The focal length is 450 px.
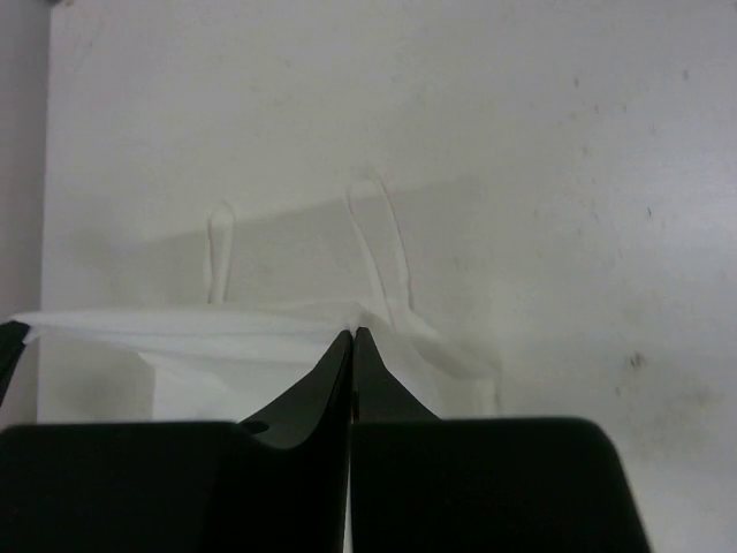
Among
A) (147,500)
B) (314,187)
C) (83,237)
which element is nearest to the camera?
(147,500)

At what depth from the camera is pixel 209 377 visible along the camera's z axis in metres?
0.417

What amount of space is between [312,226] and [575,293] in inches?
7.89

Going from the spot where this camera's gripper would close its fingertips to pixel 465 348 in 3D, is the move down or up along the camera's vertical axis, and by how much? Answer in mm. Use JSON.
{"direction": "down", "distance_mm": 24}

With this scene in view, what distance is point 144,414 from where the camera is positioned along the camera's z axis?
485 mm

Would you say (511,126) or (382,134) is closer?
(511,126)

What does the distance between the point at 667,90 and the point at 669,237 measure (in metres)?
0.078

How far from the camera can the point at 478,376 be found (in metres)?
0.286

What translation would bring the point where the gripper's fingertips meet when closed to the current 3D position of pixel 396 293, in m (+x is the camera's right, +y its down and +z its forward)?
(0.023, -0.010, 0.170)

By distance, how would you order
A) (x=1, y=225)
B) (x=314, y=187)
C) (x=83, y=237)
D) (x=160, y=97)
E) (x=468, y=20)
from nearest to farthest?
(x=468, y=20) < (x=314, y=187) < (x=160, y=97) < (x=83, y=237) < (x=1, y=225)

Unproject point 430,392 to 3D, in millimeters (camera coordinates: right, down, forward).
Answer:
(40, 75, 303)

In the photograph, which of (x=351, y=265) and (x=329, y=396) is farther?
(x=351, y=265)

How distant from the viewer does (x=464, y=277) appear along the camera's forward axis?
0.292 m

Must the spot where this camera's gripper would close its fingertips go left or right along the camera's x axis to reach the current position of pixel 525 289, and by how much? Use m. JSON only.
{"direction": "right", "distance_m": 0.098}

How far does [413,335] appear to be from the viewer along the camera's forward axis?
31.1 cm

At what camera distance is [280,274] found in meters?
0.380

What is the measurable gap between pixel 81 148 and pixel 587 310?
0.621 meters

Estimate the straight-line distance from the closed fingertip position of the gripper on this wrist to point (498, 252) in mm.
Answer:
160

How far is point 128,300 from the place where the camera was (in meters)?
0.506

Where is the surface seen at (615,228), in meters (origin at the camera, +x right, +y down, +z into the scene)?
(0.134, -0.028, 0.246)

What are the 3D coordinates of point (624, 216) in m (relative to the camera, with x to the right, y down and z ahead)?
(0.138, -0.035, 0.244)

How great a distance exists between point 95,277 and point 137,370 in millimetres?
141

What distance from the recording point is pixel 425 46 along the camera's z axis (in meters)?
0.312

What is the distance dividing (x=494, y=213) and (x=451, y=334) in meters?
0.082

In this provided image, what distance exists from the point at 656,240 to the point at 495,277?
0.289ft

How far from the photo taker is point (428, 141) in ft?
1.013

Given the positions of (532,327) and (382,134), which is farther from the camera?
(382,134)
